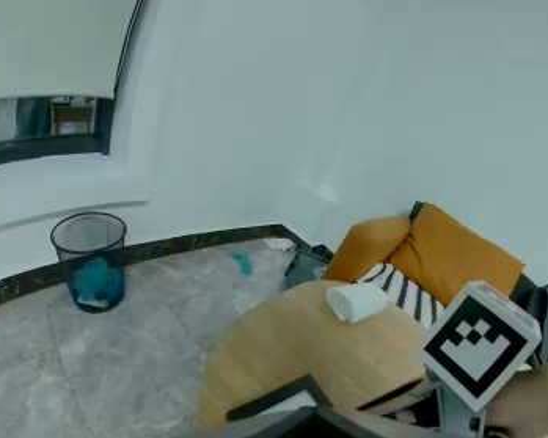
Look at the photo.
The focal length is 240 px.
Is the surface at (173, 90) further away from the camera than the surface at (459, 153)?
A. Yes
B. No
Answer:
B
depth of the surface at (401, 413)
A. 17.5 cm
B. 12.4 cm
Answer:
B
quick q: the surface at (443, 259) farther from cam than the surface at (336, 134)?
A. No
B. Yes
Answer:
A
